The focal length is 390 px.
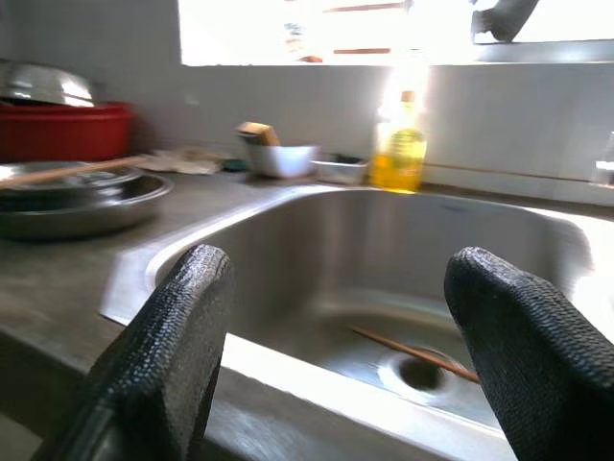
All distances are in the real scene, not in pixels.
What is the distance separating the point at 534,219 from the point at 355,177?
257 millimetres

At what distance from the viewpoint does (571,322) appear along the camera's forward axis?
0.212 ft

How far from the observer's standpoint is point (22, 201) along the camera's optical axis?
0.33m

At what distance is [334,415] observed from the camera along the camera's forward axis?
16.1cm

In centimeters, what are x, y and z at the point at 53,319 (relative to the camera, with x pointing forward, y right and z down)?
(22.9, -15.1, 5.5)

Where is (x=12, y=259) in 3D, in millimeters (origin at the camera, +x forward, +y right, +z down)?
(310, -236, 27)

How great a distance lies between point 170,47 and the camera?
82.4cm

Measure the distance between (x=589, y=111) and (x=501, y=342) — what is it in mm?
581

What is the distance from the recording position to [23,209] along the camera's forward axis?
32.9 cm

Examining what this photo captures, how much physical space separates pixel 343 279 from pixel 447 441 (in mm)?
466

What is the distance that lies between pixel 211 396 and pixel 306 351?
465mm

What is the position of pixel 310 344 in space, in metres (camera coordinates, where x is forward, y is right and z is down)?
(0.542, 0.005, 0.164)

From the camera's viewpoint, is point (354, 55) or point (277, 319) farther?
point (354, 55)

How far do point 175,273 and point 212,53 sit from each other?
90.7 centimetres

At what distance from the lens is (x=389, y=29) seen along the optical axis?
98.0cm

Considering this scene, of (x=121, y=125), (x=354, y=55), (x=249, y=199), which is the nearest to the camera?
(x=249, y=199)

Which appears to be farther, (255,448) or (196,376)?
(255,448)

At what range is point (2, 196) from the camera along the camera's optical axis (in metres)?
0.32

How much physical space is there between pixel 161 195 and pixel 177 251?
0.10 metres

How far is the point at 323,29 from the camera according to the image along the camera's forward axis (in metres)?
0.99

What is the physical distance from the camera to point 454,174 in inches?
24.10

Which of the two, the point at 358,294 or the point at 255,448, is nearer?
the point at 255,448

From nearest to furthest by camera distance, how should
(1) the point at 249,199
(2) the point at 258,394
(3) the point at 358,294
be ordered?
1. (2) the point at 258,394
2. (1) the point at 249,199
3. (3) the point at 358,294
